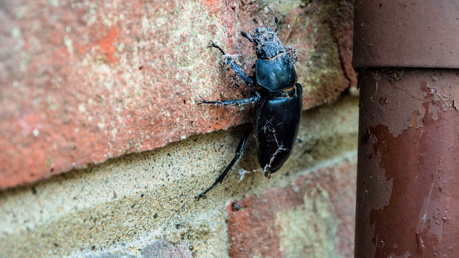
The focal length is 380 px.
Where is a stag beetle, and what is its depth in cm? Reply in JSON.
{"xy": [268, 101], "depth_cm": 9.2}
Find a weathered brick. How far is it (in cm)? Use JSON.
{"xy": [297, 218], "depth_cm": 9.7}
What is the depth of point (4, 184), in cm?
5.9
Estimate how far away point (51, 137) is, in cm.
6.1
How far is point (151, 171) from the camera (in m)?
0.074
